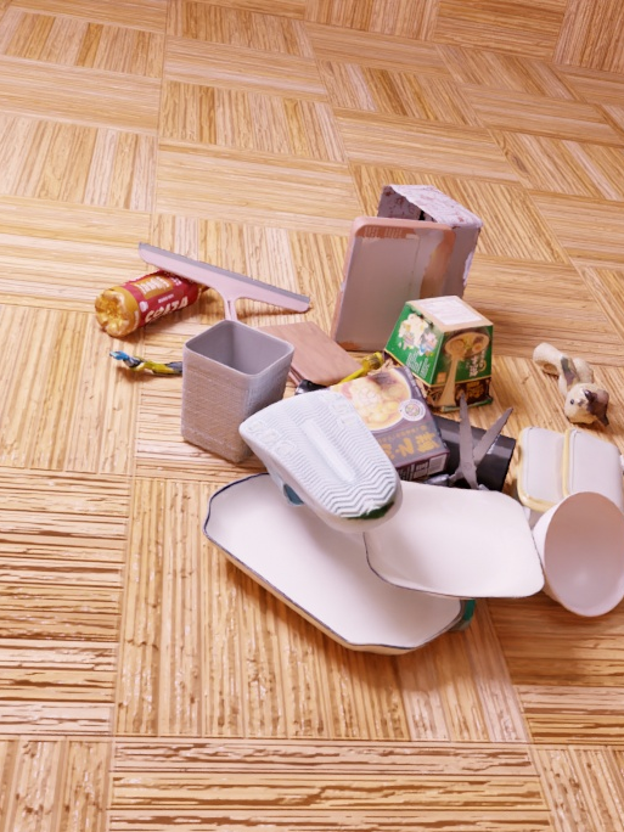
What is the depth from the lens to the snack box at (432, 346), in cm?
135.3
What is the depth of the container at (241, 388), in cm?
116.6
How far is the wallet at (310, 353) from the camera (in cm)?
133.5
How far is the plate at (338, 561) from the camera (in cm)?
102.8
